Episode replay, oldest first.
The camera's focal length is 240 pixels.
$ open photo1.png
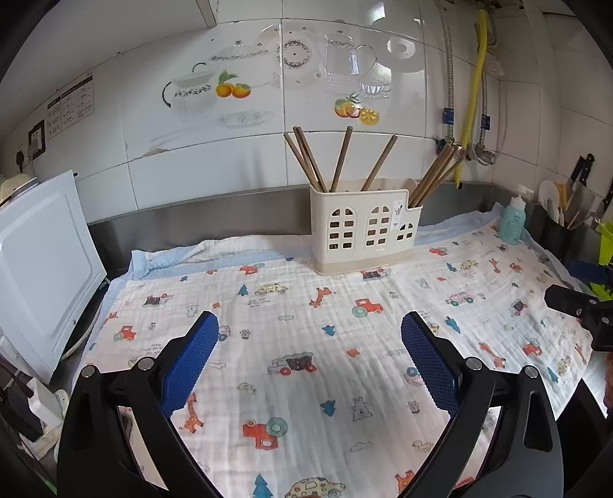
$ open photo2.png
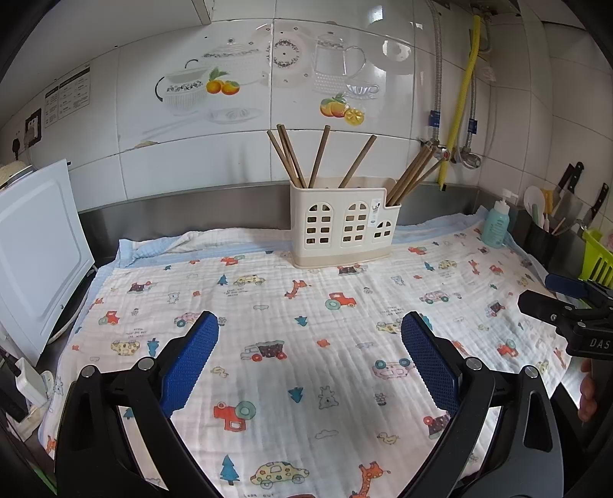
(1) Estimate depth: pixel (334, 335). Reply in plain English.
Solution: Close to 0.28 metres.
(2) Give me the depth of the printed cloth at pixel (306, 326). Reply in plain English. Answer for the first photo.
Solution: The camera is 0.30 metres from the printed cloth at pixel (306, 326).
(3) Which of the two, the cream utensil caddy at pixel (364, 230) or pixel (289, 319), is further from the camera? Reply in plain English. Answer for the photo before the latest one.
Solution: The cream utensil caddy at pixel (364, 230).
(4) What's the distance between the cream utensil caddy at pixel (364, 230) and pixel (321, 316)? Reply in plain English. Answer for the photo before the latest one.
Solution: roughly 0.15 metres
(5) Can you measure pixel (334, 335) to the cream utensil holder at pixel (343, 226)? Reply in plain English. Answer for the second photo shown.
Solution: The distance is about 0.18 metres.
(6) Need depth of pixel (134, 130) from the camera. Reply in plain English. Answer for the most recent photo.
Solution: Somewhere near 0.33 metres.
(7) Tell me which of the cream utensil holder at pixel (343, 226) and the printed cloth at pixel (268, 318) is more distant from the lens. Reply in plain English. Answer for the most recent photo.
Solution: The more distant is the cream utensil holder.
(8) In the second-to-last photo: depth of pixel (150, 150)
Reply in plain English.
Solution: Estimated at 0.36 metres.
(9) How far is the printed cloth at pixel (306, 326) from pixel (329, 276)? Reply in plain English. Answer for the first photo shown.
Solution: Straight line: 0.11 metres.
